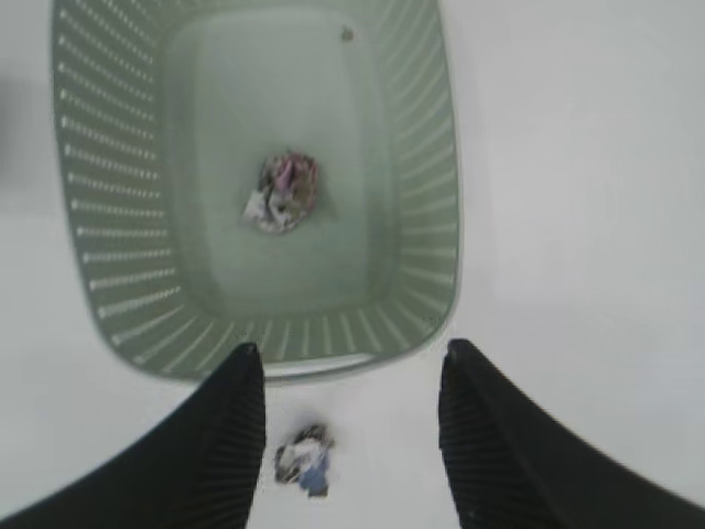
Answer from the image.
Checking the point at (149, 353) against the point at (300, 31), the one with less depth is the point at (149, 353).
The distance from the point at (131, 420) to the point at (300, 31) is 23.6 centimeters.
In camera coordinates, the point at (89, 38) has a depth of 23.4 centimeters.
